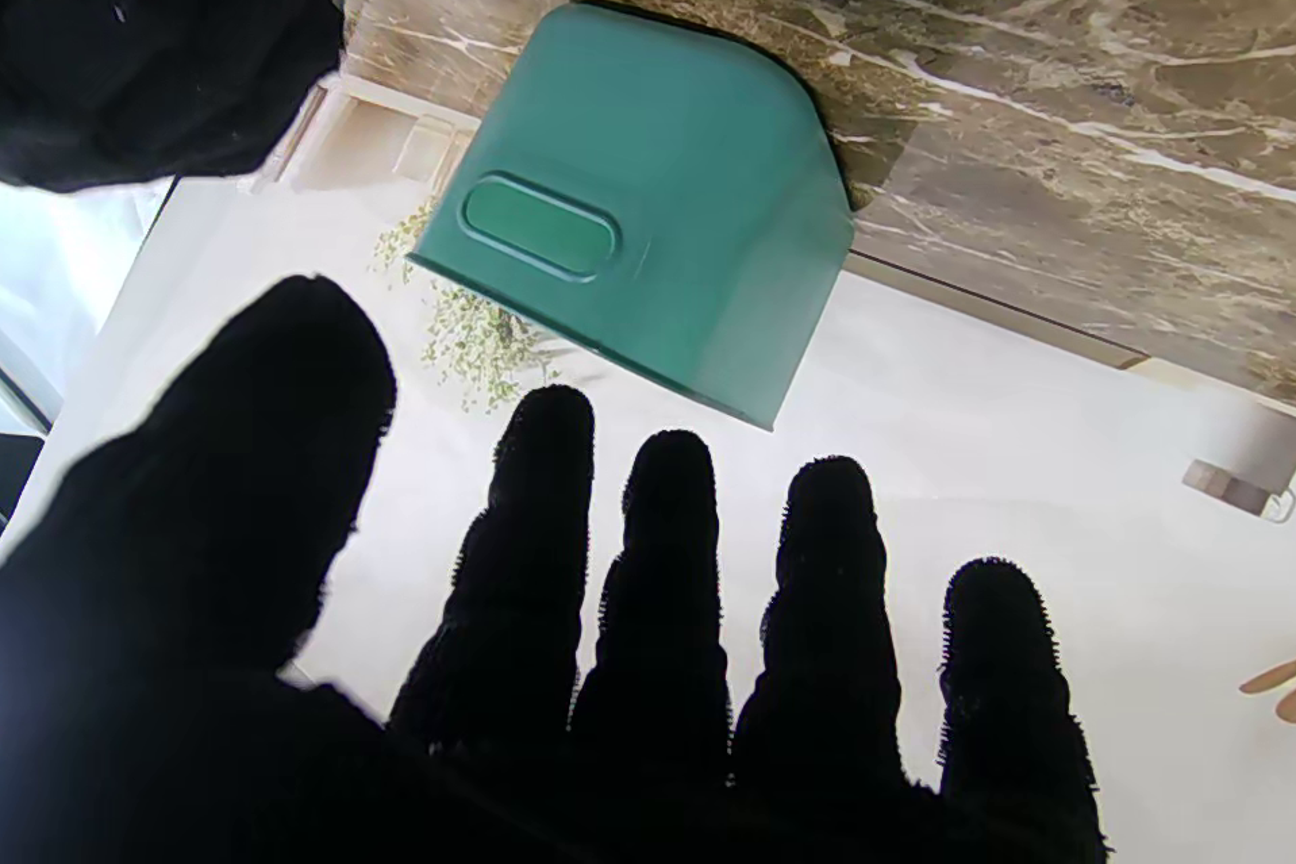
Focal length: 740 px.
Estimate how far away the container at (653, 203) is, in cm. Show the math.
Real span ~ 14.5 cm
Edge pixels: (588, 347), (741, 41)
Span in pixels = sqrt((741 - 588)**2 + (347 - 41)**2) = 342 px
Distance = focal length * real span / span in pixels = 740 * 14.5 / 342 = 31.4 cm
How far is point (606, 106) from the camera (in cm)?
32.1
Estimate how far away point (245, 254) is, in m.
1.01
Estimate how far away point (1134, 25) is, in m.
0.20
